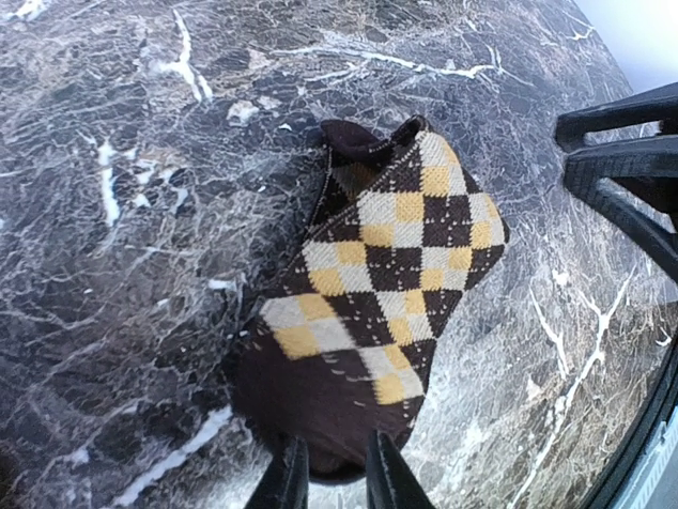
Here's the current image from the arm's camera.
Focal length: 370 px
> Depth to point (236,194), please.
6.0 inches
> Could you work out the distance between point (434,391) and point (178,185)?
6.0 inches
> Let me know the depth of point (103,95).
5.4 inches
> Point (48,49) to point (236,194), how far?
5.4 inches
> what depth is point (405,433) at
5.5 inches
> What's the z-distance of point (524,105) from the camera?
9.9 inches
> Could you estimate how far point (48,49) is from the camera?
5.1 inches
